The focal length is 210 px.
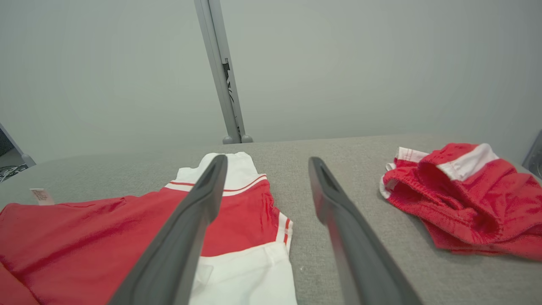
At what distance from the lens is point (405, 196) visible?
24.4cm

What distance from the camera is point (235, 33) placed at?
0.576 meters

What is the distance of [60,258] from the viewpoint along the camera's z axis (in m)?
0.227

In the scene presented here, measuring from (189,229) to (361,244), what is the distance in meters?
0.055

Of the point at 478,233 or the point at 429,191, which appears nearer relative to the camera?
the point at 478,233

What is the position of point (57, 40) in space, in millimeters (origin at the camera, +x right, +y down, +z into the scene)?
(-677, -347, 626)

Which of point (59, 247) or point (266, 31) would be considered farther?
point (266, 31)

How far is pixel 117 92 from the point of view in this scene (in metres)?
0.700

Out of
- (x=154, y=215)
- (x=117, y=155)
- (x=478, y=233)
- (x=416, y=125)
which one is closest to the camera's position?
(x=478, y=233)

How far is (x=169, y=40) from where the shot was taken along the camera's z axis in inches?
23.64

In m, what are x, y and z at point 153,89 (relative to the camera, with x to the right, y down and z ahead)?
(-0.386, -0.200, 0.683)

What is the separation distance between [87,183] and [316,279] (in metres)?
0.431

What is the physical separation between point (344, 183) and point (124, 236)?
0.945 ft

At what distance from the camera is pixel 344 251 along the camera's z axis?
0.211ft

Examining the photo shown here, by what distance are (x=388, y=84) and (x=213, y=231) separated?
614 millimetres

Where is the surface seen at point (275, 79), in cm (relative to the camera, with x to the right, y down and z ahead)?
(1.7, -21.4, 62.9)

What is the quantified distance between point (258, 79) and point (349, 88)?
0.275 metres

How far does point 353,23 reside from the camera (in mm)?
531

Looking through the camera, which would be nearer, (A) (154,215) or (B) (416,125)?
(A) (154,215)

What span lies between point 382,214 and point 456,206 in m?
0.069

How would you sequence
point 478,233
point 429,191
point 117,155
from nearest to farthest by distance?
point 478,233
point 429,191
point 117,155

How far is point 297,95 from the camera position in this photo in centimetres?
64.6

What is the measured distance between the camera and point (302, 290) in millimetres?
179
